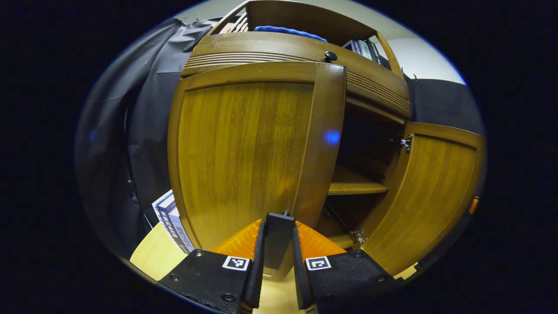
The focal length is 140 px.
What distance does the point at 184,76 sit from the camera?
0.542ft

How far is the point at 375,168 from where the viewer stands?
1.164 feet

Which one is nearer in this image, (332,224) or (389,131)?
(389,131)

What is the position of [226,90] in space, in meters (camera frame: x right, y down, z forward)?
(-0.060, -0.090, 0.134)

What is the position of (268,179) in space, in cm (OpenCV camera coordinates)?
(-1.1, 2.6, 15.3)

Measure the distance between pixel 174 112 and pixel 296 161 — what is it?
0.217 meters

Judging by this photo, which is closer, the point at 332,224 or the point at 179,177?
the point at 179,177

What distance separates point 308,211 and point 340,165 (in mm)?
482

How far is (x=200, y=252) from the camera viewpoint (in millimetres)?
57

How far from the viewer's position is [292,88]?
0.120 m

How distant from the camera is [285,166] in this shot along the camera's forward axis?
0.144 m

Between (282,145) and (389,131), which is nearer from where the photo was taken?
(282,145)

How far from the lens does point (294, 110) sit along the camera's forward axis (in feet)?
0.415

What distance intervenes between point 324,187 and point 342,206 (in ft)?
1.695

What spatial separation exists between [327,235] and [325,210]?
0.706ft

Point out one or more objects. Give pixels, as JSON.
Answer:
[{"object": "black knob", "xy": [330, 56]}]

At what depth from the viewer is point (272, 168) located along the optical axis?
0.148 m

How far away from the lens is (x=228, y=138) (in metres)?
0.147
